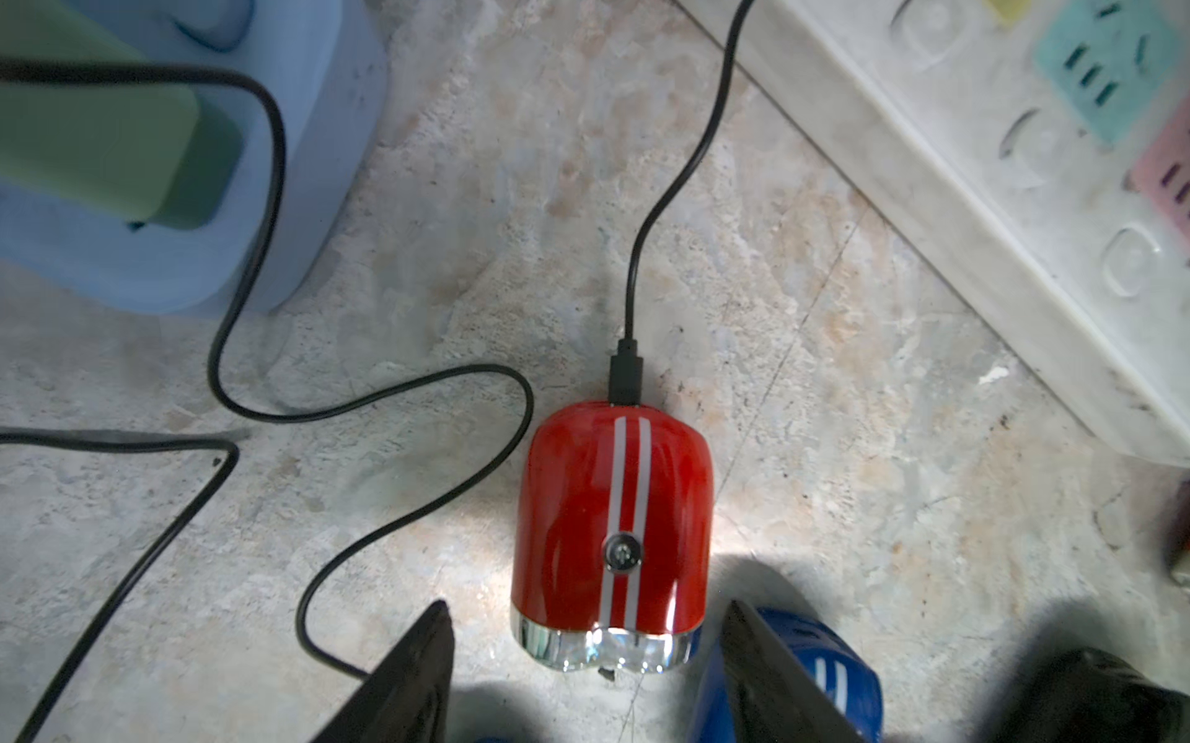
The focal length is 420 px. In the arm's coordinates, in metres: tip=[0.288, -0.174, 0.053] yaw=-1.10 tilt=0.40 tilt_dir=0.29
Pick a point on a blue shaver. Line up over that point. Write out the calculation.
Blue shaver: at (856, 684)
Spot straight below the gripper: (586, 600)
Error right in the picture ≈ 0.081 m
Error up in the picture ≈ -0.035 m
Picture right, in the arm's axes = (cos(yaw), sin(yaw)) = (cos(-1.10), sin(-1.10)) = (0.454, -0.891)
Picture up, in the arm's axes = (-sin(yaw), cos(yaw)) = (0.891, 0.454)
Move = error right × picture right + error up × picture up = 0.081 × (0.454, -0.891) + (-0.035) × (0.891, 0.454) = (0.006, -0.088) m
New position = tip + move = (0.288, -0.174) + (0.006, -0.088) = (0.294, -0.262) m
Length of the move = √(0.006² + (-0.088)²) = 0.088 m
Already lined up (within 0.02 m)? 0.088 ≥ 0.02, so no
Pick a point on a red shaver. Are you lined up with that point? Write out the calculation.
Red shaver: at (611, 515)
Spot straight below the gripper: (586, 600)
Error right in the picture ≈ 0.006 m
Error up in the picture ≈ 0.019 m
Picture right, in the arm's axes = (cos(yaw), sin(yaw)) = (cos(-1.10), sin(-1.10)) = (0.454, -0.891)
Picture up, in the arm's axes = (-sin(yaw), cos(yaw)) = (0.891, 0.454)
Move = error right × picture right + error up × picture up = 0.006 × (0.454, -0.891) + 0.019 × (0.891, 0.454) = (0.020, 0.003) m
New position = tip + move = (0.288, -0.174) + (0.020, 0.003) = (0.308, -0.171) m
Length of the move = √(0.020² + 0.003²) = 0.02022 m
Lined up (within 0.02 m)? 0.02022 ≥ 0.02, so no
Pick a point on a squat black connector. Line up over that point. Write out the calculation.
Squat black connector: at (626, 376)
Spot straight below the gripper: (586, 600)
Error right in the picture ≈ 0.013 m
Error up in the picture ≈ 0.050 m
Picture right, in the arm's axes = (cos(yaw), sin(yaw)) = (cos(-1.10), sin(-1.10)) = (0.454, -0.891)
Picture up, in the arm's axes = (-sin(yaw), cos(yaw)) = (0.891, 0.454)
Move = error right × picture right + error up × picture up = 0.013 × (0.454, -0.891) + 0.050 × (0.891, 0.454) = (0.050, 0.011) m
New position = tip + move = (0.288, -0.174) + (0.050, 0.011) = (0.338, -0.163) m
Length of the move = √(0.050² + 0.011²) = 0.051 m
Already lined up (within 0.02 m)? 0.051 ≥ 0.02, so no
